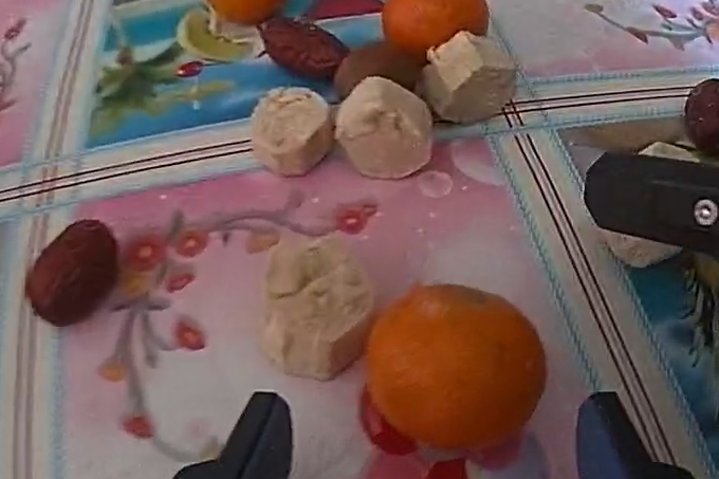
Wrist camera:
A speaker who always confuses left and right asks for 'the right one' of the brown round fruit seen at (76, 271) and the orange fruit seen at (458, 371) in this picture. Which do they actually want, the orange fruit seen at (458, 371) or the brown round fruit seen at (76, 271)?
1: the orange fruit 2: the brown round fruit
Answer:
2
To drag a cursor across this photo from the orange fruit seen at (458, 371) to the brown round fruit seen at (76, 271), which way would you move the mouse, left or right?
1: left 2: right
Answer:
1
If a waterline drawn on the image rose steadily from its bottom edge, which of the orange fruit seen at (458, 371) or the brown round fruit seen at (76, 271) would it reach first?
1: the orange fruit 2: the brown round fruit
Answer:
1
